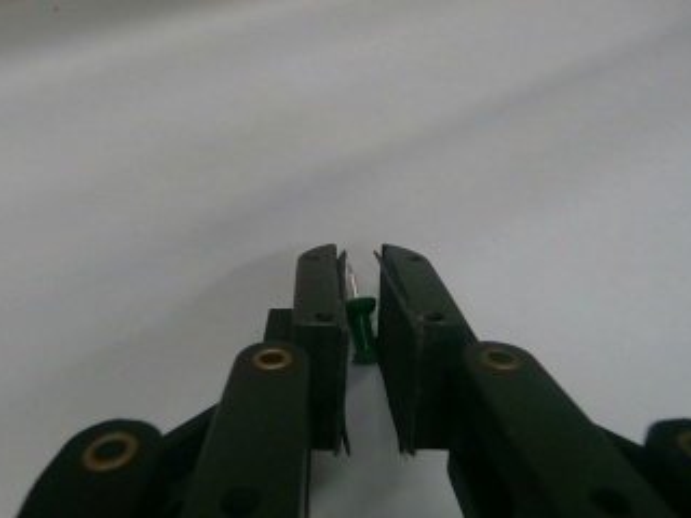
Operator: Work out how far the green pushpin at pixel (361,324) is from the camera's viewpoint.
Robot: about 9.2 cm
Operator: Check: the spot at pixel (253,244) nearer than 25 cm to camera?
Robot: yes
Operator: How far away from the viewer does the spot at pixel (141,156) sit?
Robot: about 12.5 cm
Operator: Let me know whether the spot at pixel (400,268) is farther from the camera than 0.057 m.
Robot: yes
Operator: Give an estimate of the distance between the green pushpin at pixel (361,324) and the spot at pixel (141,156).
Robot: about 7.9 cm
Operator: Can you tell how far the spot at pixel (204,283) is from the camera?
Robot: about 11.1 cm
